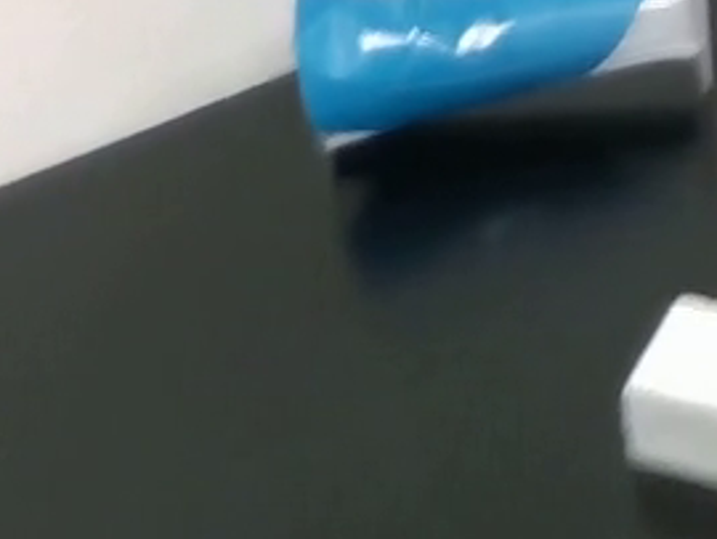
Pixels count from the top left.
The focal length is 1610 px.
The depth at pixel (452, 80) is 54 cm.
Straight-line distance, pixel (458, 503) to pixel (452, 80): 17 cm.
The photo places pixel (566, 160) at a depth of 55 cm.
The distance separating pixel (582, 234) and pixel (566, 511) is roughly 12 cm.
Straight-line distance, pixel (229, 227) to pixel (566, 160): 12 cm.
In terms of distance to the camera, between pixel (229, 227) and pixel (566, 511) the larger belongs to pixel (229, 227).
